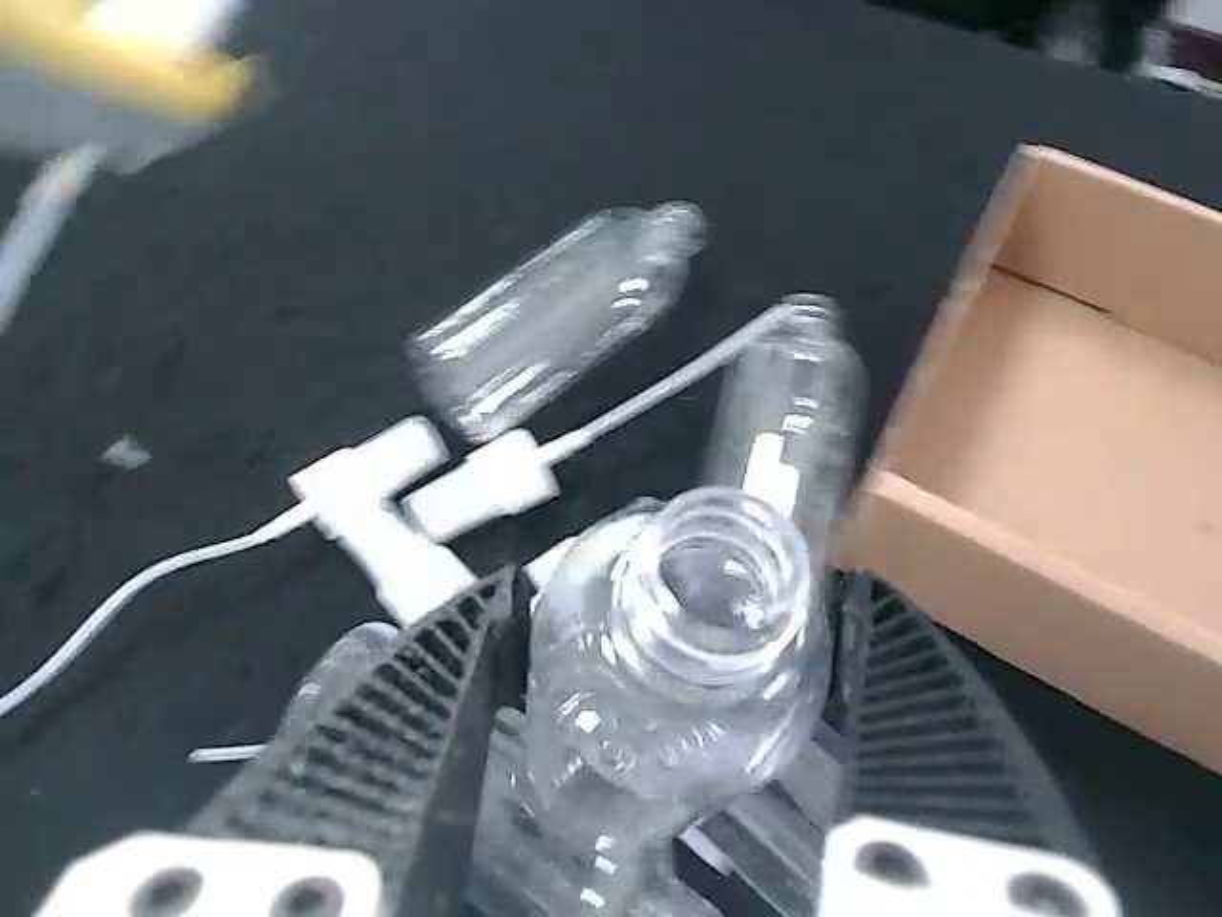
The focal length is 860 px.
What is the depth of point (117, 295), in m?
0.318
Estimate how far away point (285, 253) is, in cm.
32.6
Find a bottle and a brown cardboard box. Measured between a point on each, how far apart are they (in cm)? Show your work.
Bottle: at (503, 354), depth ≈ 27.1 cm
Brown cardboard box: at (1041, 495), depth ≈ 27.7 cm
Difference across the image ≈ 17.6 cm
Depth difference = 27.7 − 27.1 = 0.6 cm
Distance = √(difference across the image² + depth difference²) = √(17.6² + 0.6²) = 17.6 cm
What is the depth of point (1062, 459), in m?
0.283
